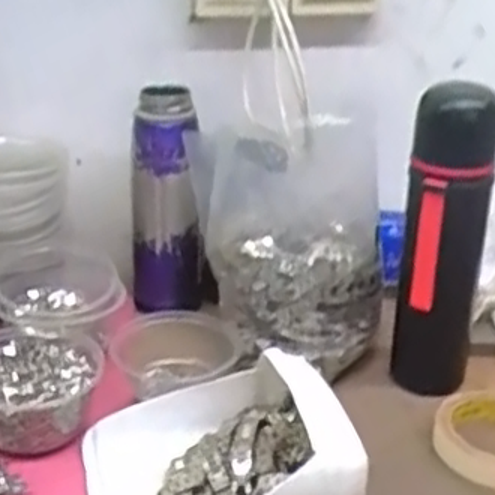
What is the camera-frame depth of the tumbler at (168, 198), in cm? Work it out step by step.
Opposite edges: (171, 85), (175, 310)
Physical size across the line of sight ≈ 21.6 cm
Size in the image = sqrt((175 - 171)^2 + (310 - 85)^2) = 225 px
Focal length ≈ 890 px
Depth = focal length * physical size / size in the image = 890 * 21.6 / 225 = 85.4 cm
